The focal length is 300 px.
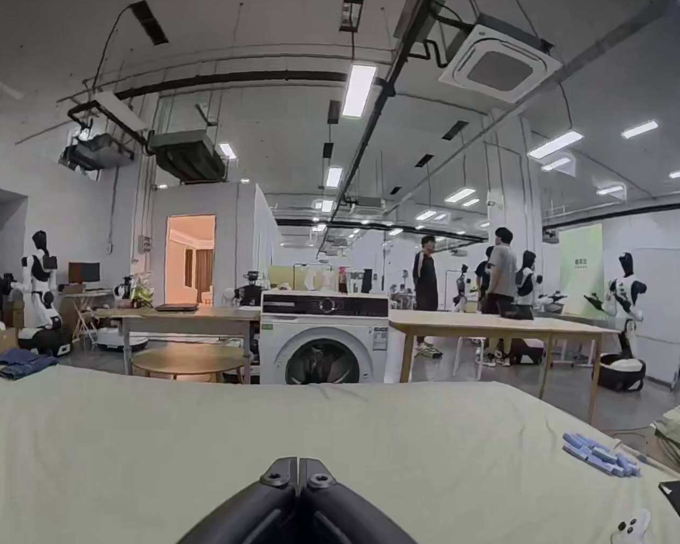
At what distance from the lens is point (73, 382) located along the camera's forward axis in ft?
2.083

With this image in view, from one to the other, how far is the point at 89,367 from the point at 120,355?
639 millimetres

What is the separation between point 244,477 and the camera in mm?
376

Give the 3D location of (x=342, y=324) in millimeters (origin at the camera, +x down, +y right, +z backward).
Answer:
(230, 11, -1329)

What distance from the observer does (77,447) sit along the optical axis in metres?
0.336

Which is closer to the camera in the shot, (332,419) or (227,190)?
(332,419)

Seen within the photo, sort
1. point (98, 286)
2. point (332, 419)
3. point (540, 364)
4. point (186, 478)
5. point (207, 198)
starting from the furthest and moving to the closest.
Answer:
1. point (207, 198)
2. point (98, 286)
3. point (540, 364)
4. point (332, 419)
5. point (186, 478)

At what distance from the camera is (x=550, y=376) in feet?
10.092

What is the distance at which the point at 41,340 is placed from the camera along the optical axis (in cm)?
219.8

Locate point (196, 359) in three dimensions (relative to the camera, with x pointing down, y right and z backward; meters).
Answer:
(0.491, -0.825, -1.565)

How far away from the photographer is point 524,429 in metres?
0.586

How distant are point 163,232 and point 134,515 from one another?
6750 mm

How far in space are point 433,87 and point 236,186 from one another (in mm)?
4620

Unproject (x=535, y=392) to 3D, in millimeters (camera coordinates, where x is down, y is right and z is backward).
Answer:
(1085, 2014, -2513)

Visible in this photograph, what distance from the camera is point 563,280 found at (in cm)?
426.7

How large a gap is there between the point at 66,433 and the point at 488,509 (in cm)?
76.9

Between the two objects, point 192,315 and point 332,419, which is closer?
point 332,419

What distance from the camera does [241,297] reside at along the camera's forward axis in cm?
266.1

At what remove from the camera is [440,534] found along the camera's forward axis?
273 millimetres

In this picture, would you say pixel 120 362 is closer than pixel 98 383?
No

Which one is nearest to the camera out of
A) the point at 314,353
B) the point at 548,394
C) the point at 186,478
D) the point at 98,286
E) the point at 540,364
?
the point at 186,478

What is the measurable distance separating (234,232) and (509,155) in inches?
248.11

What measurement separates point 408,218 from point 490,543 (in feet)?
29.552
